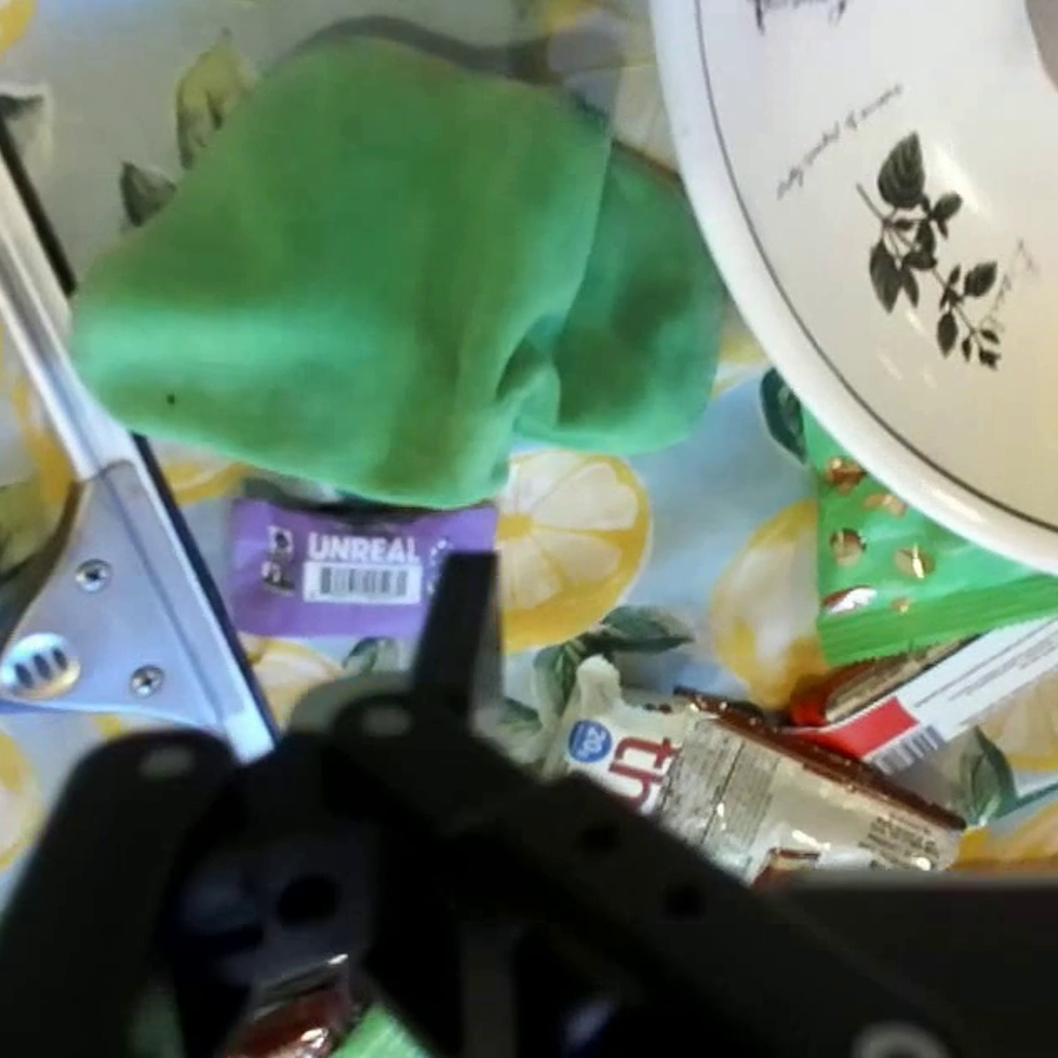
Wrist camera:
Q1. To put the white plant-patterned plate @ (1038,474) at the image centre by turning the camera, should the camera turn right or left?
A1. Right.

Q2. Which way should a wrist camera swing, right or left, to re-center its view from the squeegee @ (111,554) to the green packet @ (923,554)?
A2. Right.

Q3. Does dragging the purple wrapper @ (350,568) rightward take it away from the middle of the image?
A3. No.

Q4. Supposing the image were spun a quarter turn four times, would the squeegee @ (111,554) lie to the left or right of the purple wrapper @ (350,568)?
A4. Left.

